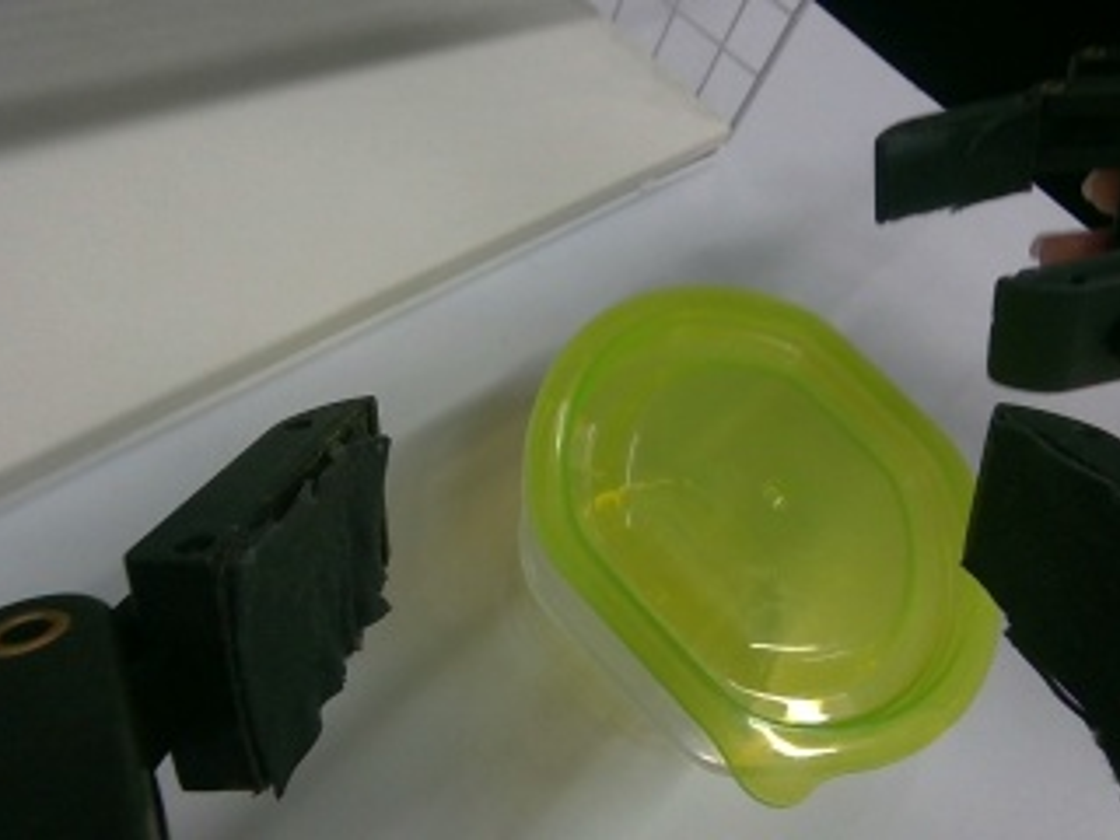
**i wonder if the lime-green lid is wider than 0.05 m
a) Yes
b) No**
a

